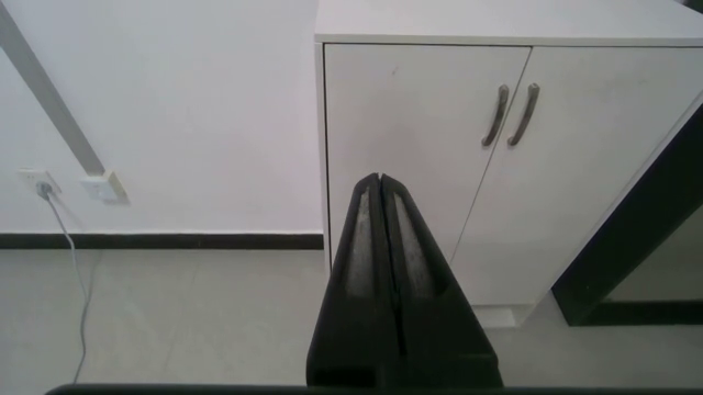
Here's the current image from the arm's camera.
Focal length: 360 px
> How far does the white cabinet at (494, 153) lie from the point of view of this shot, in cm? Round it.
~54 centimeters
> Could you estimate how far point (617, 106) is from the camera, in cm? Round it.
~49 centimeters
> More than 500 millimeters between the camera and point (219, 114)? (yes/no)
yes
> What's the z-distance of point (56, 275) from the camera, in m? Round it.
~1.07 meters
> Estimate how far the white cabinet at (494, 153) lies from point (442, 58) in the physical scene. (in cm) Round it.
~19 centimeters
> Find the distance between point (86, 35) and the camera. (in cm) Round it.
~68 centimeters
